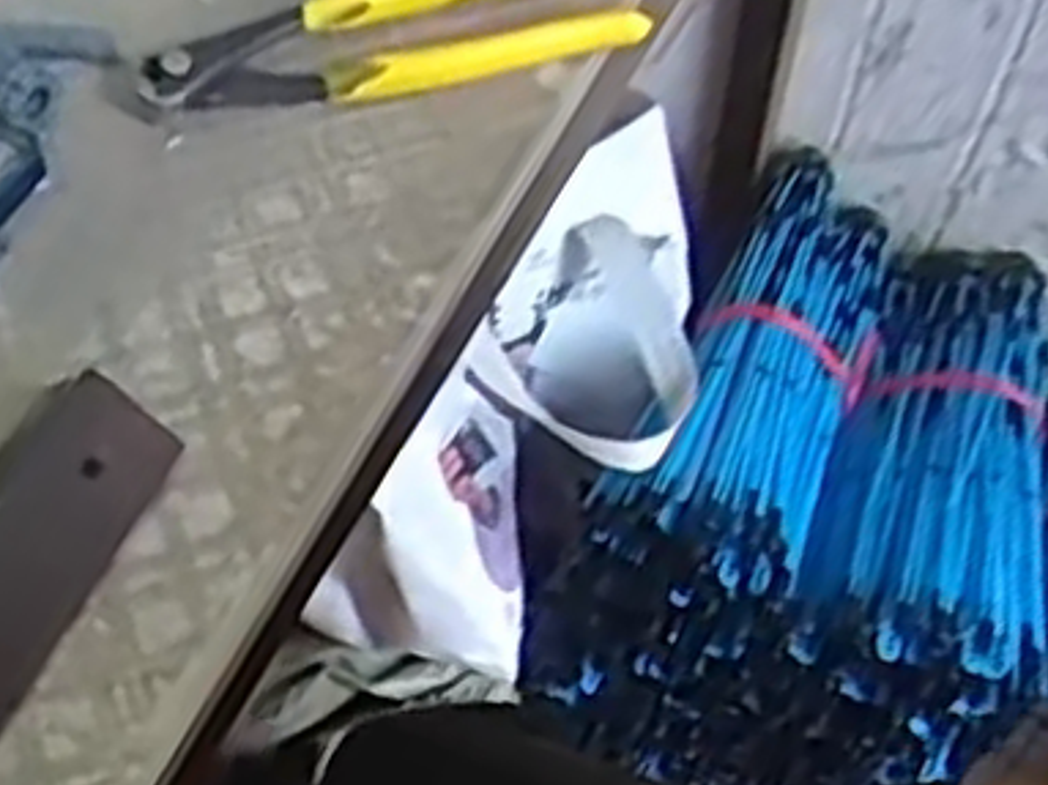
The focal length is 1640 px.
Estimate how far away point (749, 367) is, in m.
0.904
